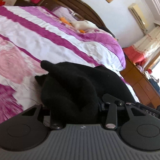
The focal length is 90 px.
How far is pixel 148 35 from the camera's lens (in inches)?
75.74

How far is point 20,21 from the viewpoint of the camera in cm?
37.7

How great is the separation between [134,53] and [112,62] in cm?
160.4

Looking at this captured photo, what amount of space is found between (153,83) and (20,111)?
2.09 m

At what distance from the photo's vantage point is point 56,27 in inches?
30.36

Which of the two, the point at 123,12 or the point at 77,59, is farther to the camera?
the point at 123,12

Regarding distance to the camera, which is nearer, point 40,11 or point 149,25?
point 40,11

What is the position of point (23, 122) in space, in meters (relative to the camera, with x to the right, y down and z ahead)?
(-0.045, 0.034, 0.058)

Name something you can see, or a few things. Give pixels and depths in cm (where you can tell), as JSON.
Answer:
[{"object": "bed", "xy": [26, 40], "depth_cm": 29.0}, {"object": "black garment", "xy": [79, 86]}]

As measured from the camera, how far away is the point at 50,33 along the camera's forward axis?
53.5 cm

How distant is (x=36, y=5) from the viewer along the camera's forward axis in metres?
1.20

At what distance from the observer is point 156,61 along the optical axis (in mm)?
1780

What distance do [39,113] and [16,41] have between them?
0.985ft

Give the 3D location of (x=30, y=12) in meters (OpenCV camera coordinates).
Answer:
(-0.522, -0.685, 0.658)

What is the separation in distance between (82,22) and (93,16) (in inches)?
25.23

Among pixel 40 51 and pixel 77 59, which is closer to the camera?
pixel 40 51

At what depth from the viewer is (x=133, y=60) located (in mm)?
1993

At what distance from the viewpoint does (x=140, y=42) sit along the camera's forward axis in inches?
81.04
